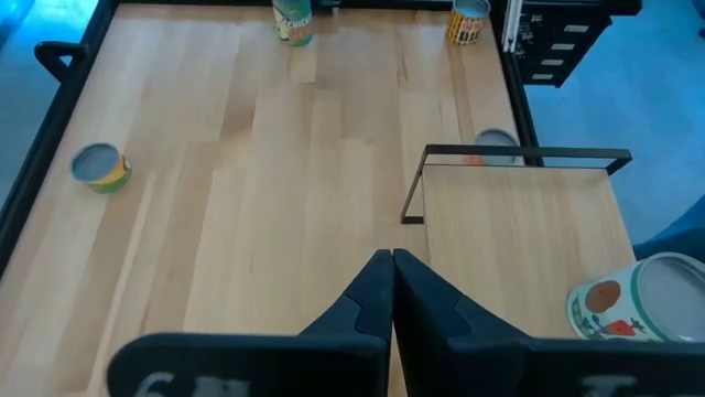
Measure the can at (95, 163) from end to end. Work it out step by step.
Real span ≈ 7.5 cm
Opposite edges: (81, 148), (119, 187)
Apparent span = sqrt((119 - 81)^2 + (187 - 148)^2) = 54 px
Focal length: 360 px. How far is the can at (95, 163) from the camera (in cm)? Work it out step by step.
Depth = focal length * real span / apparent span = 360 * 7.5 / 54 = 50.0 cm
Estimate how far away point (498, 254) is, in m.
0.330
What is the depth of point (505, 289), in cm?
31.6
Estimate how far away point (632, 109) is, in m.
1.680
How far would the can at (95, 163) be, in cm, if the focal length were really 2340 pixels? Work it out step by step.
Depth = focal length * real span / apparent span = 2340 * 7.5 / 54 = 325.0 cm
